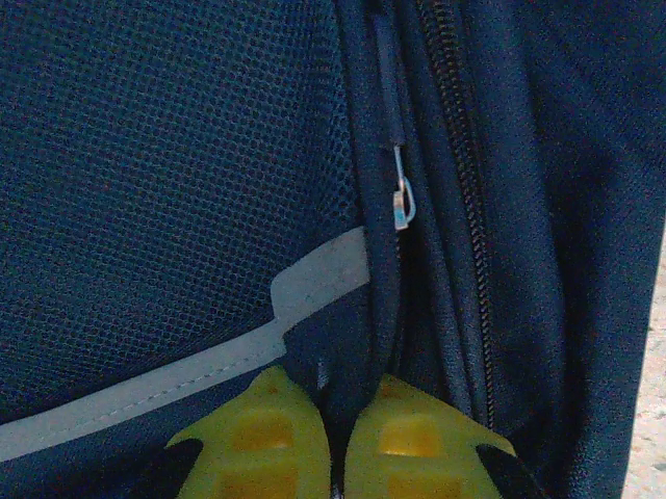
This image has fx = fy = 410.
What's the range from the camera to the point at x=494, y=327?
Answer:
9.7 cm
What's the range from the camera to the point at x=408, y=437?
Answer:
6.9 cm
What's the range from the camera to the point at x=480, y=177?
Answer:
8.8 cm
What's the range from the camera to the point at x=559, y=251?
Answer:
9.8 cm
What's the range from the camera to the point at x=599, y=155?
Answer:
9.1 cm
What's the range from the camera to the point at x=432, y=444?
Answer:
6.5 cm
